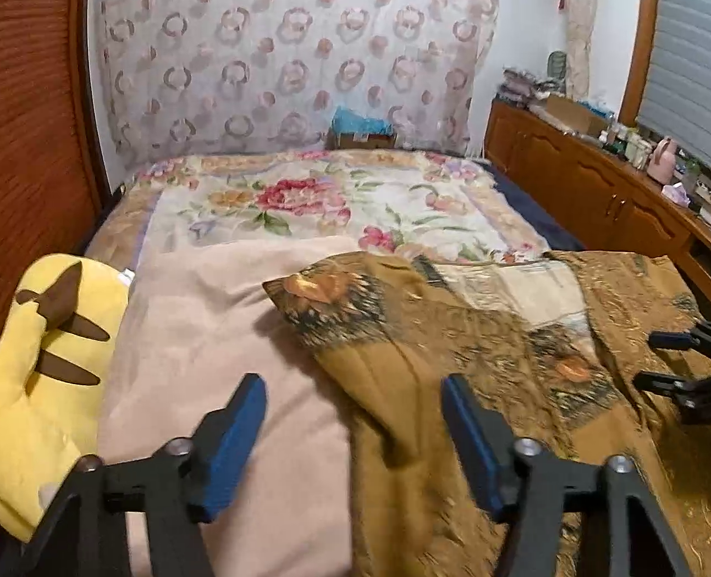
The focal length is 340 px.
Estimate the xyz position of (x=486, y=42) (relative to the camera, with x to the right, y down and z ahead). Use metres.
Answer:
(0.782, -1.479, 1.524)

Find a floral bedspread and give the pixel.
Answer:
(307, 203)

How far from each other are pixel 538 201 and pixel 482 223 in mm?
1003

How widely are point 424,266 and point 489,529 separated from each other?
0.218 meters

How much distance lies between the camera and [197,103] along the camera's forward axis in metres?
1.488

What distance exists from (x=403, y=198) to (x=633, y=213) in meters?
1.028

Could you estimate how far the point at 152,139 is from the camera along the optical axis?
1.540 m

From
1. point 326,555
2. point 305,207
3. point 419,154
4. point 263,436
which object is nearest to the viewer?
point 326,555

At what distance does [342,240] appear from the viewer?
0.900ft

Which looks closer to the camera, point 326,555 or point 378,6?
point 326,555

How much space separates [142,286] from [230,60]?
1744mm

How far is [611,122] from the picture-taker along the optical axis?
1.297m

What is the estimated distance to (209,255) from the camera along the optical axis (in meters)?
0.230

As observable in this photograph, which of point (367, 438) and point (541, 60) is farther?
point (541, 60)

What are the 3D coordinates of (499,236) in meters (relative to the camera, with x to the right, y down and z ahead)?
(0.404, -0.149, 0.889)

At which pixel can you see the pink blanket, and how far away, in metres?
[230, 324], 0.189 metres

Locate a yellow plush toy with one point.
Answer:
(32, 368)

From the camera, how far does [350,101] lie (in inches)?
67.13

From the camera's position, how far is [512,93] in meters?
1.683

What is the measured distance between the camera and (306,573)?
10.5 centimetres
